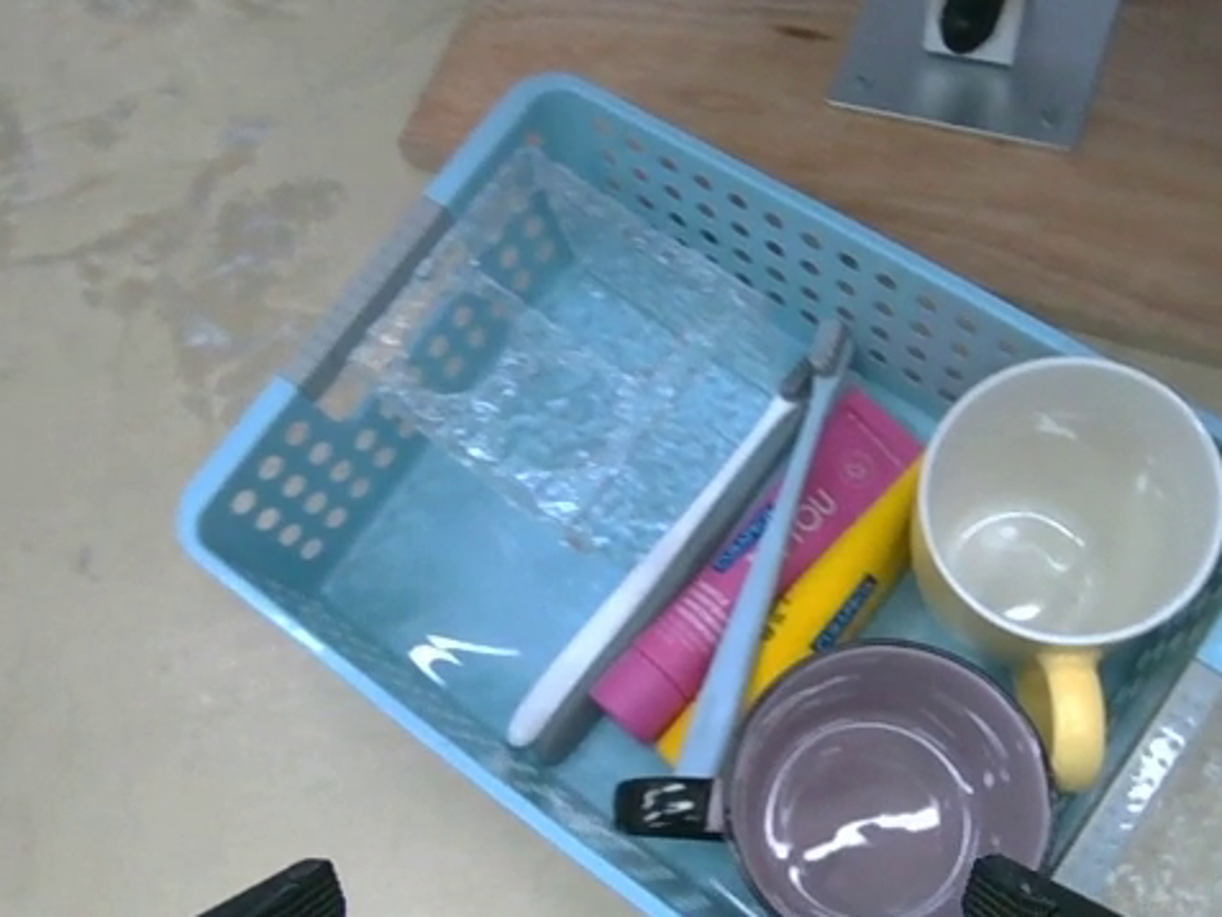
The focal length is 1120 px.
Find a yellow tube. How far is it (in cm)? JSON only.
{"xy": [856, 569], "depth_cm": 37.0}
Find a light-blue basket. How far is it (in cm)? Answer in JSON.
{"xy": [313, 462], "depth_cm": 39.3}
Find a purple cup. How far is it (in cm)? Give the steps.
Position in the image: (879, 782)
Edges: (773, 915), (936, 651)
Size in the image = sqrt((936 - 773)^2 + (915 - 651)^2) = 310 px
Real size ≈ 8.5 cm
Depth = focal length * real size / size in the image = 1120 * 8.5 / 310 = 30.7 cm
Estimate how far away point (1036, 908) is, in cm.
12.1
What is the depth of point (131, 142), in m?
0.515
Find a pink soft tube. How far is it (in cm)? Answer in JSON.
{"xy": [646, 685], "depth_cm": 37.7}
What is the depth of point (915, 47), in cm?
44.7
